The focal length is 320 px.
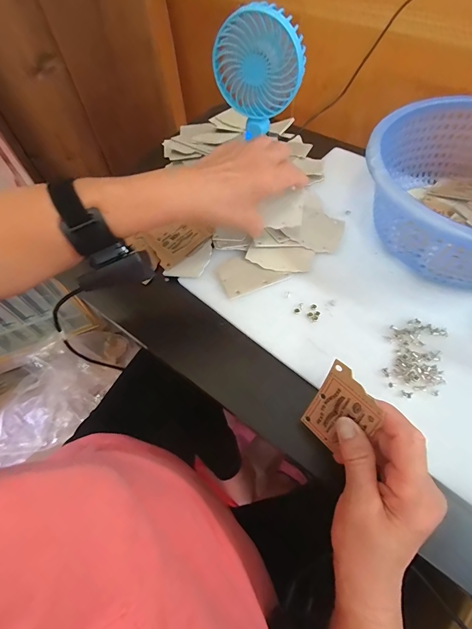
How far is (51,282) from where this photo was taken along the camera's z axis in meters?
0.86

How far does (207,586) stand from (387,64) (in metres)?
0.97

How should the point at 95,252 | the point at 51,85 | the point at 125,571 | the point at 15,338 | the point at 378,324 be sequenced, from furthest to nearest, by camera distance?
the point at 15,338, the point at 51,85, the point at 378,324, the point at 95,252, the point at 125,571

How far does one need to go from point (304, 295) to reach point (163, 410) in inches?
21.07

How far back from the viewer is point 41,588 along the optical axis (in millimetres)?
171

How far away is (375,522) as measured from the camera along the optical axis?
0.21 meters

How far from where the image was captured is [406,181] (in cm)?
47.3

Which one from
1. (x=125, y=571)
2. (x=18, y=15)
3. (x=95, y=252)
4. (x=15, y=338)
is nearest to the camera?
(x=125, y=571)

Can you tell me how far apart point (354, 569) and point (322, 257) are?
1.046ft

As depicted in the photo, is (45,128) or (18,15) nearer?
(18,15)

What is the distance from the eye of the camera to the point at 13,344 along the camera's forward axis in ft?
3.62

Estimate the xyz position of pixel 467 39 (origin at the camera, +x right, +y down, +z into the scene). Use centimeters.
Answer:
(45.9, -54.7, 63.0)

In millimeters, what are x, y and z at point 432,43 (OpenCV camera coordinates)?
(408, -562, 657)

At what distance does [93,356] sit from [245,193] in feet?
2.98

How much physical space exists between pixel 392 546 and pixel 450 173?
1.637 ft

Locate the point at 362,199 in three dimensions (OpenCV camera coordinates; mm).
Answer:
(197, -179, 493)

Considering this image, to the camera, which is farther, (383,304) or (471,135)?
(471,135)

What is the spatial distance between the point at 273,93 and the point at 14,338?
3.772ft

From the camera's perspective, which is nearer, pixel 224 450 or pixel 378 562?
pixel 378 562

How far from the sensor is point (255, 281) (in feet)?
1.30

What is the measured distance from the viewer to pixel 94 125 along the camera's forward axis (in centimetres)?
72.6

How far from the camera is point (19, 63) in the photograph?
0.60 m

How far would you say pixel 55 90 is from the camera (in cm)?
64.5
